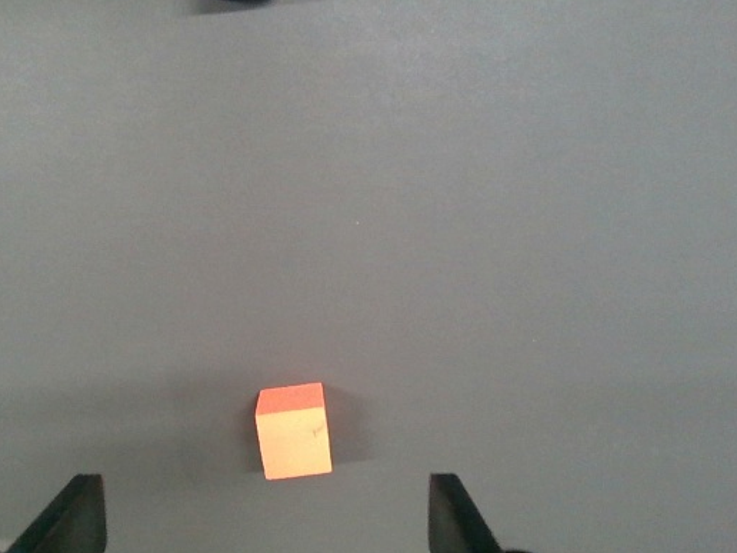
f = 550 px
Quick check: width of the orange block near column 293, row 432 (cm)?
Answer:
6.2 centimeters.
